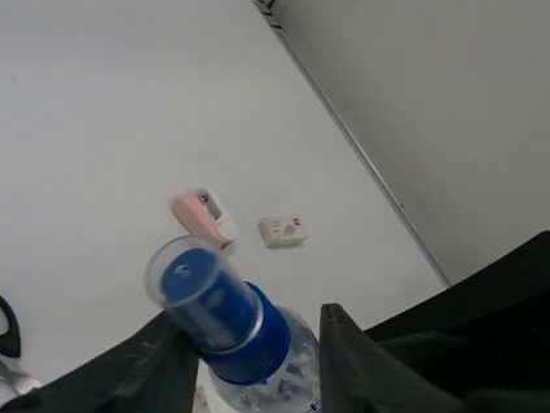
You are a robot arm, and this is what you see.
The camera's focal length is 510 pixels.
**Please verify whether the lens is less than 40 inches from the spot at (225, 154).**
Yes.

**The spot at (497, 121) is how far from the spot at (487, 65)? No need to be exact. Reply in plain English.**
Roughly 3 inches.

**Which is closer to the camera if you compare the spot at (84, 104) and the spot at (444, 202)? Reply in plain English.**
The closer one is the spot at (84, 104).

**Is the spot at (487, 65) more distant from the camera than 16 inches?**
Yes.

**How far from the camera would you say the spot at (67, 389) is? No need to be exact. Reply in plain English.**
I'd estimate 3 inches.

